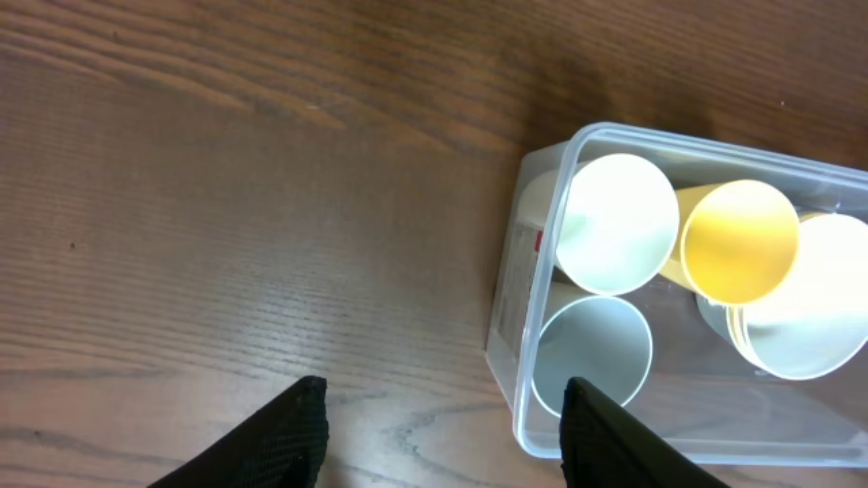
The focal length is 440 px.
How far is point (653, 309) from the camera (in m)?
0.357
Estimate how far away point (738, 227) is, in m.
0.278
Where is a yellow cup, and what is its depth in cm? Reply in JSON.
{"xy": [730, 262], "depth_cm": 27.9}
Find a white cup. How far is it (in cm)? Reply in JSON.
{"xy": [594, 338], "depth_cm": 29.6}
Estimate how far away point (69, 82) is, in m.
0.259
